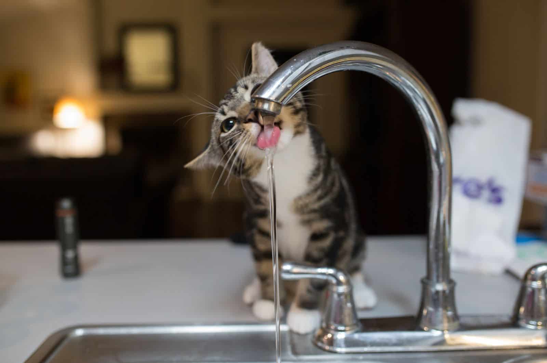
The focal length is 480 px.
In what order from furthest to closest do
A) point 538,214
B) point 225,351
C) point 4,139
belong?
point 4,139, point 538,214, point 225,351

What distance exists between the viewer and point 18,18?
521 cm

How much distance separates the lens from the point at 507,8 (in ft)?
7.55

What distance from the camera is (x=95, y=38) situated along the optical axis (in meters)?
5.28

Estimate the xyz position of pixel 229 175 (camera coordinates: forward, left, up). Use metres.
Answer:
(0.60, 0.05, 0.01)

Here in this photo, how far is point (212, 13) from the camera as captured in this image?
204 inches

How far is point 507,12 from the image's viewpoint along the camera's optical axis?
228cm

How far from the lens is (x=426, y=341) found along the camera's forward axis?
1.92 feet

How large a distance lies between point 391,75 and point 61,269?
2.20 ft

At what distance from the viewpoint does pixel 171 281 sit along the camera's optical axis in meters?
0.83

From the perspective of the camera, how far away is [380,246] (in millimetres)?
1032

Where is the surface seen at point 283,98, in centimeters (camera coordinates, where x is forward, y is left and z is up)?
(44, -1, 8)

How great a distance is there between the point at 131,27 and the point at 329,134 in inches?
98.1

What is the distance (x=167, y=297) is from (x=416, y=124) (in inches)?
85.1

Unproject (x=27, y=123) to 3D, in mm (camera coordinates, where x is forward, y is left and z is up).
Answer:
(5371, 2770, 657)

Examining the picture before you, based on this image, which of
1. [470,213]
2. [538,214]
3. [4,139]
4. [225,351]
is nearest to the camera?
[225,351]

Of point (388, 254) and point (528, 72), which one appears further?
point (528, 72)

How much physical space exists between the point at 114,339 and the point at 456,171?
2.06 ft

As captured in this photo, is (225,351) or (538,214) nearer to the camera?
(225,351)

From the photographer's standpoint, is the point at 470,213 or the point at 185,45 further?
the point at 185,45

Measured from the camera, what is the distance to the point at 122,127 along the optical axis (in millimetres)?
5344

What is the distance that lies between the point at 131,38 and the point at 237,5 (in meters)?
1.23

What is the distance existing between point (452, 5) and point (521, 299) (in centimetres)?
239
